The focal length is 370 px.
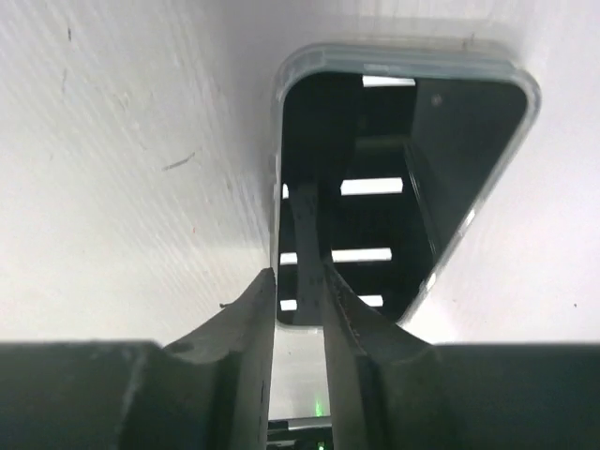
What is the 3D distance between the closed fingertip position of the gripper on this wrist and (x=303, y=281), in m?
0.020

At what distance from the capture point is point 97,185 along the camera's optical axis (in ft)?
0.432

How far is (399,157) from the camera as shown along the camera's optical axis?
117mm

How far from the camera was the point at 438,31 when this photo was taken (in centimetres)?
9.6

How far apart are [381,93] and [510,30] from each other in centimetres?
3.8

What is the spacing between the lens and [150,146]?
120 mm

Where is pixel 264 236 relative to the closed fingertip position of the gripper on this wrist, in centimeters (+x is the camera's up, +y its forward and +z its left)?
(1.5, 0.8, 1.4)

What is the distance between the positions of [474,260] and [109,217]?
0.165 metres

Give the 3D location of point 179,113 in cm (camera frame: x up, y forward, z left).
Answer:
(3.6, 11.1, 3.7)

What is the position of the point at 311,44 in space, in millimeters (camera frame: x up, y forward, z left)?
(50, 98, -3)

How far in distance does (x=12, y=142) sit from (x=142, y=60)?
5.6 cm

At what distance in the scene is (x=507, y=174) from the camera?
0.444 feet

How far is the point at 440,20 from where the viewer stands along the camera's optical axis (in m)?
0.094

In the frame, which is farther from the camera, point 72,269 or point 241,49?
point 72,269

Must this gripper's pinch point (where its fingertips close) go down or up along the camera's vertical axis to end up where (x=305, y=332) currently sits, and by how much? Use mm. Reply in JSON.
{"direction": "down", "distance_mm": 46}

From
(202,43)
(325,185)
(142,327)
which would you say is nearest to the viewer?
(202,43)

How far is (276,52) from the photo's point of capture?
0.099 metres

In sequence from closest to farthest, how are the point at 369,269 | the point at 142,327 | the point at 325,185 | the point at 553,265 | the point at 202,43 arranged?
the point at 202,43 < the point at 325,185 < the point at 369,269 < the point at 553,265 < the point at 142,327

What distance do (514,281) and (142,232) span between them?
18.8cm

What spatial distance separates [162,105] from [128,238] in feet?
0.227

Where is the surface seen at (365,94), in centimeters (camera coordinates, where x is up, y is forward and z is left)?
(3.7, 9.9, -1.7)

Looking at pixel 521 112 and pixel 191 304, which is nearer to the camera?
pixel 521 112

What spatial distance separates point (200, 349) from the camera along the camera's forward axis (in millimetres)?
70

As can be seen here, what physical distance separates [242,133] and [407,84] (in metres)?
0.052

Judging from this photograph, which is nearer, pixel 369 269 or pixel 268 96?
pixel 268 96

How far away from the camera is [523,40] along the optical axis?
0.323 feet

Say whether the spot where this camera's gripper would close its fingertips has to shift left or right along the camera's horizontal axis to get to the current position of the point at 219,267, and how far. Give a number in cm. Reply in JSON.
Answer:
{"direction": "left", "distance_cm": 3.7}
